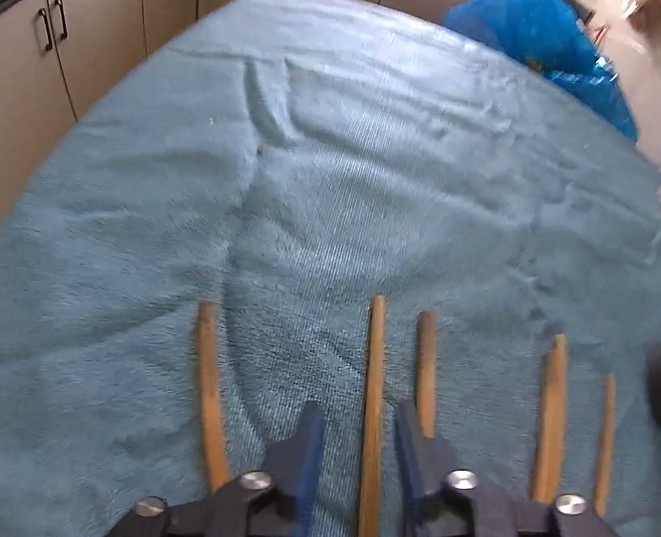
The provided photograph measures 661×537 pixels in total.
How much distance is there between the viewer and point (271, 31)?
279 millimetres

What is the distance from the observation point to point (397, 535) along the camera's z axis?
4.21 inches

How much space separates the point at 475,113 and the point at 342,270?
0.207m

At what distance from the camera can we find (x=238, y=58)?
242mm

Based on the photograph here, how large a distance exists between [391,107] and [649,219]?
31.2cm

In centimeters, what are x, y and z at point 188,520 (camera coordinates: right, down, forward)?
(-3.4, 5.5, 6.2)

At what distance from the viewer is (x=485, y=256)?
0.184 m

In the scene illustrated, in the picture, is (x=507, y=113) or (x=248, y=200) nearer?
(x=248, y=200)

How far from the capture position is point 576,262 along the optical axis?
20.3cm

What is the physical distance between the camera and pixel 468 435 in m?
0.133

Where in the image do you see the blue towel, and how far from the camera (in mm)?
(363,192), 189 mm

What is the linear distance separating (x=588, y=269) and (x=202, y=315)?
0.241 m

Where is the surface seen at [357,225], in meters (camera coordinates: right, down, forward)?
(0.013, -0.022, 0.177)

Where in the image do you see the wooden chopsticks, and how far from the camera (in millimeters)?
(372, 454), 122 millimeters

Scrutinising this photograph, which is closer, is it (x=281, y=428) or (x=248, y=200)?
(x=281, y=428)

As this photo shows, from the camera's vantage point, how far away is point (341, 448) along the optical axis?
12.2 cm

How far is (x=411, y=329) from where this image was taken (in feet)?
0.504

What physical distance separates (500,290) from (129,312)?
7.10 inches

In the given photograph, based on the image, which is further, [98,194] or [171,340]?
[98,194]
